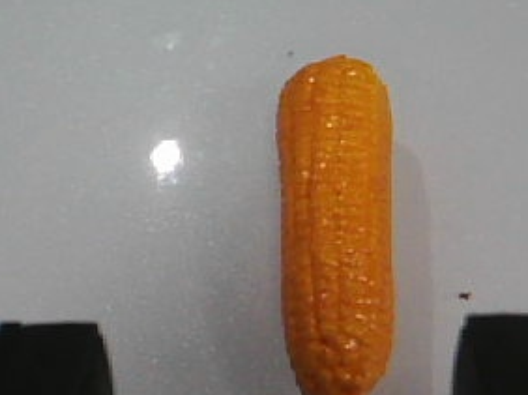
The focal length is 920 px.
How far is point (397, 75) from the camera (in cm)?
39.6
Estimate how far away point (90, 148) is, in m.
0.402
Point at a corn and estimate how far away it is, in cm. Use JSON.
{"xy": [334, 107], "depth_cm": 34.0}
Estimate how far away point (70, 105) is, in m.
0.414
